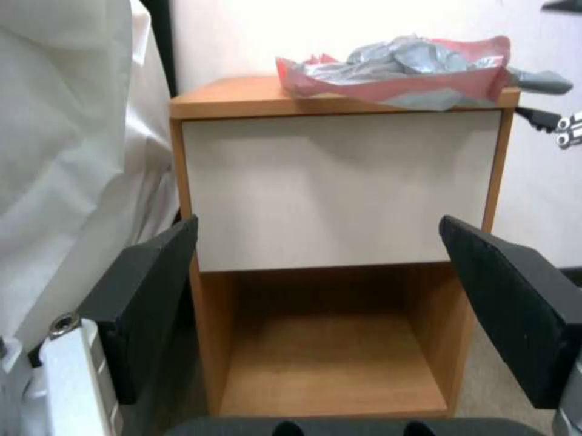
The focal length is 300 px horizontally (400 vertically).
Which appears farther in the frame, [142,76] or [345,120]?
[142,76]

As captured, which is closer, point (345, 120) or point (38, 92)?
point (38, 92)

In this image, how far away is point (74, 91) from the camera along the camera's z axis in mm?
182

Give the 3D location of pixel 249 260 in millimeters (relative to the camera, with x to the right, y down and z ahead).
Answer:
(-54, 39, 382)

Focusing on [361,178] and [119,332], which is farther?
[361,178]

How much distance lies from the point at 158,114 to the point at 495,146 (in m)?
0.463

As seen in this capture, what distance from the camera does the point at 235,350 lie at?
0.586 metres

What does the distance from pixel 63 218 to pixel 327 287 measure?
0.606 meters

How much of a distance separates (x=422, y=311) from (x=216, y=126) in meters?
0.461

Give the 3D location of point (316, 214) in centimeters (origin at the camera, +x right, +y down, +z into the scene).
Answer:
(3.0, -0.5, 36.3)

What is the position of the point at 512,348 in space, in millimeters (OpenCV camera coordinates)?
(63, 27, 83)

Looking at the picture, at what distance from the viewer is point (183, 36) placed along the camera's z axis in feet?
1.979

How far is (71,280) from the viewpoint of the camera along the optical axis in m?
0.251

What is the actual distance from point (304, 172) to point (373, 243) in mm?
113

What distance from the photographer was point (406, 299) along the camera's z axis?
2.113ft

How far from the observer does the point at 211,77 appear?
24.72 inches

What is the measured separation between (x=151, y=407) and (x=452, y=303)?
1.790 ft

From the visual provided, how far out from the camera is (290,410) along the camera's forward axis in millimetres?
492

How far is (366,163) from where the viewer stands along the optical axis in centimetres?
34.3

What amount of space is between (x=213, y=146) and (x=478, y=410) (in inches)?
23.95

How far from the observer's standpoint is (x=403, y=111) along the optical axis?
1.057 feet

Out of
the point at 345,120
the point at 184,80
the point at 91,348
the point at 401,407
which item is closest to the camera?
the point at 91,348

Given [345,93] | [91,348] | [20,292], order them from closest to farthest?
[91,348], [20,292], [345,93]
